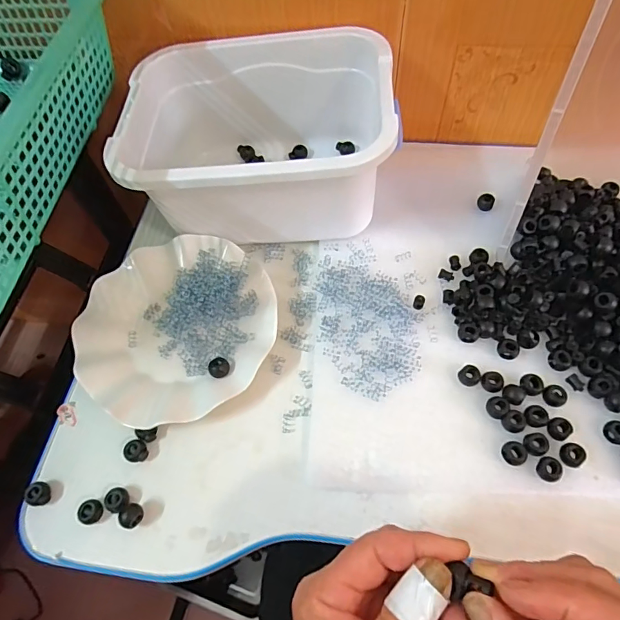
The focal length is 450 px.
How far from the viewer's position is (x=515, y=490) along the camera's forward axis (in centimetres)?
33.9

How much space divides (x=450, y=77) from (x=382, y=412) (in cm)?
35.8

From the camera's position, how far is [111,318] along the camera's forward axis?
433 mm

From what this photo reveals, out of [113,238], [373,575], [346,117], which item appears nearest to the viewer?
[373,575]

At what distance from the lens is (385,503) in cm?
34.7

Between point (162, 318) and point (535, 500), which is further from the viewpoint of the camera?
point (162, 318)

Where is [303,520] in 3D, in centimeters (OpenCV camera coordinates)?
(-0.5, 16.1, 34.4)

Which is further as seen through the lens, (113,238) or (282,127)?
(113,238)

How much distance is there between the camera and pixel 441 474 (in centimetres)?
34.9

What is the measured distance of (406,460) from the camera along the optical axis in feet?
1.17

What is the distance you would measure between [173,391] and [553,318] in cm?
34.2

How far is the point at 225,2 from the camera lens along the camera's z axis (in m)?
0.44

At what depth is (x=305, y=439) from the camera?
14.68 inches

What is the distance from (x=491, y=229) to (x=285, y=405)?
26.9 centimetres

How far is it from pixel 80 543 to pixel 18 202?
0.26 meters

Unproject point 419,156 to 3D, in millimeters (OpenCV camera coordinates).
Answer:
(133, -186, 543)

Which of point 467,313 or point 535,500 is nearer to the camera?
point 535,500

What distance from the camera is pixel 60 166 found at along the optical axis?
380 mm

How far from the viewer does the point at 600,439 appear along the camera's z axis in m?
0.35

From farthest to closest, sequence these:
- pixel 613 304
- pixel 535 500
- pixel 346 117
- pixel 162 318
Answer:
pixel 346 117, pixel 162 318, pixel 613 304, pixel 535 500

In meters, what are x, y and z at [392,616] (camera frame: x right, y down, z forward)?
(0.040, 0.148, 0.217)

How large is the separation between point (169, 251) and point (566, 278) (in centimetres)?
37.4

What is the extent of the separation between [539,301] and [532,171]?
0.11 meters
